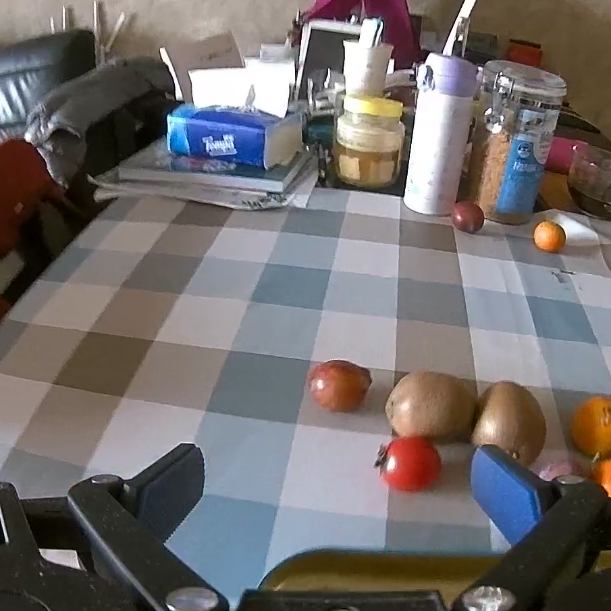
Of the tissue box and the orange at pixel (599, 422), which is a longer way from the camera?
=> the tissue box
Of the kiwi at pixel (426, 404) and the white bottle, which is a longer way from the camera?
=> the white bottle
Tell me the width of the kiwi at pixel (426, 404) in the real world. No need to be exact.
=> 6 centimeters
